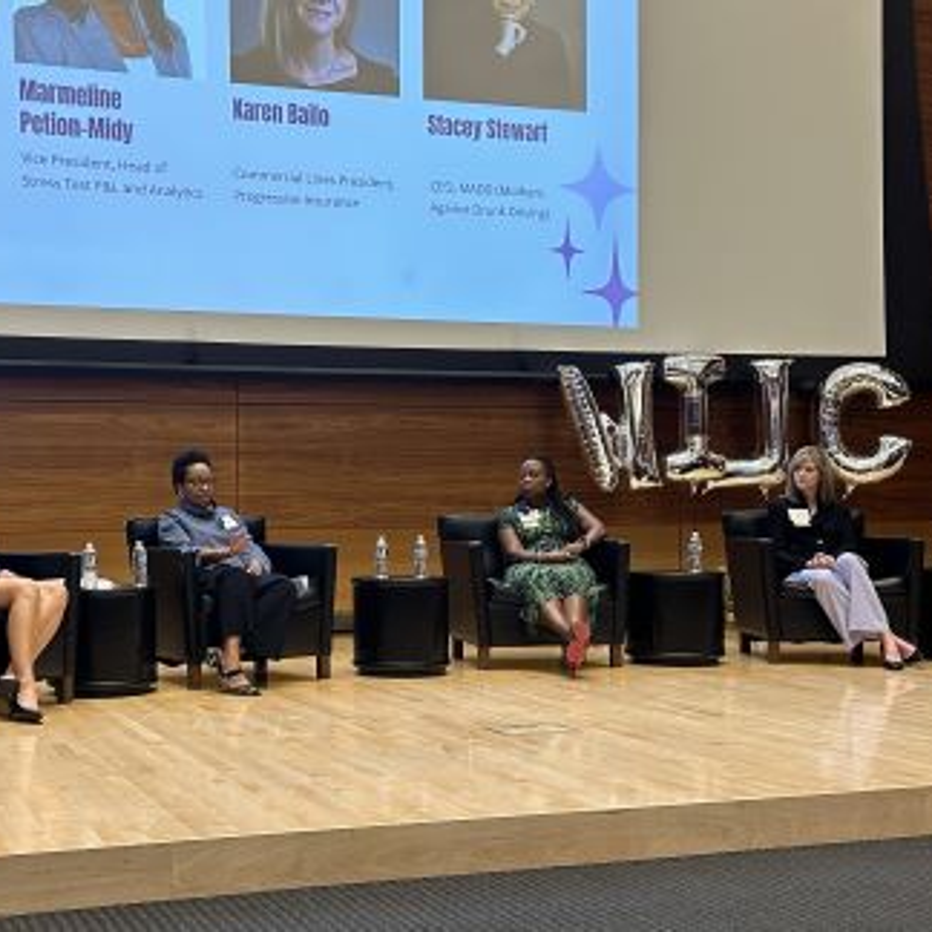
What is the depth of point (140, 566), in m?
5.352
